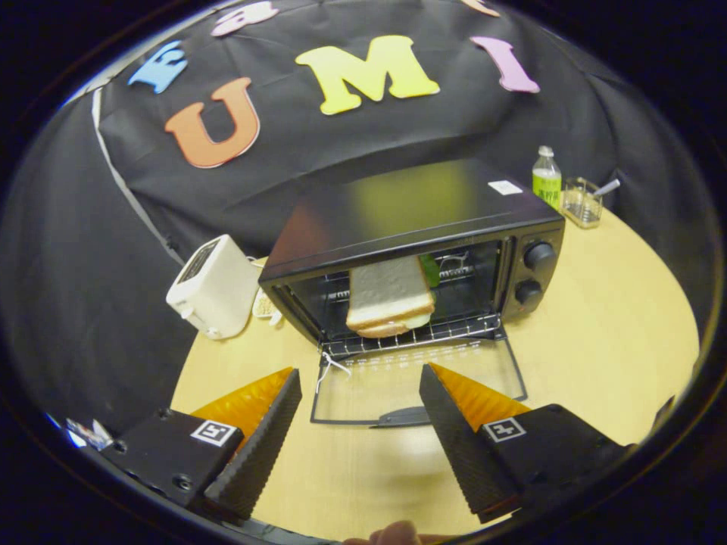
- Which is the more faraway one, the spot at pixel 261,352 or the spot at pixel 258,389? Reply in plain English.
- My answer is the spot at pixel 261,352.
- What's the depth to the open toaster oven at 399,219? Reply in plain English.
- 24.7cm.
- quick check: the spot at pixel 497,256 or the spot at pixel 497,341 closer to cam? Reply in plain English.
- The nearer one is the spot at pixel 497,256.
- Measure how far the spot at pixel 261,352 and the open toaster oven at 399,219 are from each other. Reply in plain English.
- approx 35.0cm
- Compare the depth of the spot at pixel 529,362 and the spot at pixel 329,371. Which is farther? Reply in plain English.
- That's the spot at pixel 329,371.
